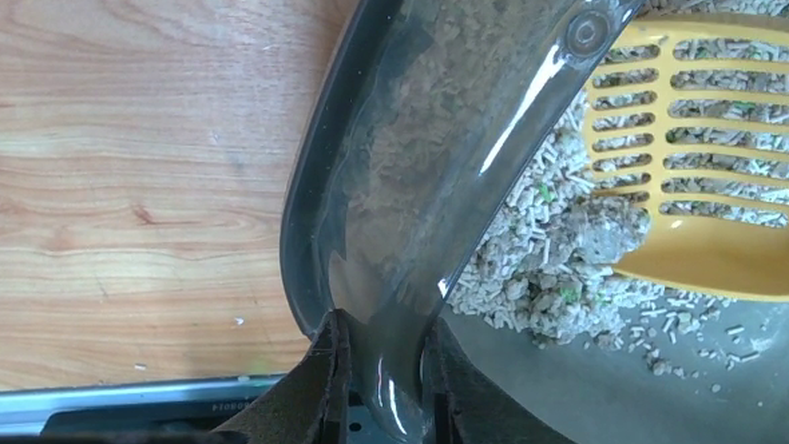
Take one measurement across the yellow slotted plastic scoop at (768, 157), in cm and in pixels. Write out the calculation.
Real size ≈ 9.9 cm
Opposite edges: (768, 18), (768, 300)
Apparent size = 300 − 18 = 282 px
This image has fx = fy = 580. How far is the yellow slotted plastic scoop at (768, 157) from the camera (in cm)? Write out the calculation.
Depth = focal length × real size / apparent size = 580 × 9.9 / 282 = 20.4 cm
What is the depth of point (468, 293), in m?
0.237
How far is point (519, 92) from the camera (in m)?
0.105
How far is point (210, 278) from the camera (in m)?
0.250
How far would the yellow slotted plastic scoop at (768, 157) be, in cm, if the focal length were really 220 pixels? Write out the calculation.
Depth = focal length × real size / apparent size = 220 × 9.9 / 282 = 7.7 cm
